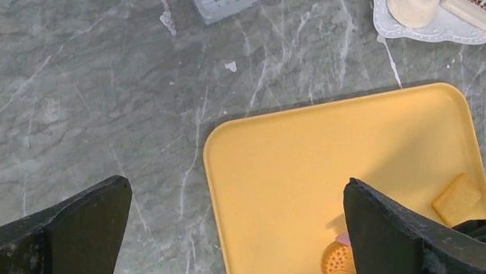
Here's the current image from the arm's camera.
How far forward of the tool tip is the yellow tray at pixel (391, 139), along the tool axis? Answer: 19.2 cm.
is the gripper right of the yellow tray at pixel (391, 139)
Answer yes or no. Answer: No.
